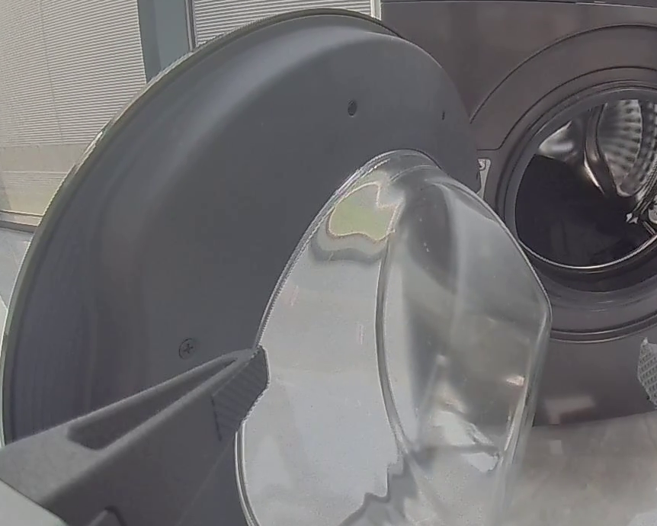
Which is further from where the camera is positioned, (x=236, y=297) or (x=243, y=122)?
(x=236, y=297)

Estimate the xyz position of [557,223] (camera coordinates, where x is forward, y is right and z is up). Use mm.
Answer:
(594, 381, 52)

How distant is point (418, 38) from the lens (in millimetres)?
371

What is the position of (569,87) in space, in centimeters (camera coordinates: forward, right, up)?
(35.4, 26.5, 18.9)

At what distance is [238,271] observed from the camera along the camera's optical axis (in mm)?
168

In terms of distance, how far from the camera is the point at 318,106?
173mm

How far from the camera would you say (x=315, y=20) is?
0.17 meters

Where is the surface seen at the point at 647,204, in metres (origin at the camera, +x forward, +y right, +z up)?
(0.505, 0.511, 0.069)

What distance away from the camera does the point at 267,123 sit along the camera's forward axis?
0.16m

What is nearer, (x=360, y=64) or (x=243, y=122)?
(x=243, y=122)

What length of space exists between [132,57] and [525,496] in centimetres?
143.0

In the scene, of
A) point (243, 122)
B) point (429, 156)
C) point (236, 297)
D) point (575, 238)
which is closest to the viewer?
point (243, 122)

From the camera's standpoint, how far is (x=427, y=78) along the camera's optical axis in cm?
24.8

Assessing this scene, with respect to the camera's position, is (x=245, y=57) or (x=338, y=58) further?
(x=338, y=58)

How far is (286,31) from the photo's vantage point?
0.16m

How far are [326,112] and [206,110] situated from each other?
0.06 metres

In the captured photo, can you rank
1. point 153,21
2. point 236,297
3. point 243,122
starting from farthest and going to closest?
point 153,21 → point 236,297 → point 243,122

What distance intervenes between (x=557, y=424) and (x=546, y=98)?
607 mm

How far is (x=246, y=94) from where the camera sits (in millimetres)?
147

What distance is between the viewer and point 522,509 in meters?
0.57

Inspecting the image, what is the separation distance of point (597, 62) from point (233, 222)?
41.9cm

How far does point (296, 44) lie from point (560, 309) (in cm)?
52.4

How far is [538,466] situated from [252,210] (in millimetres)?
703
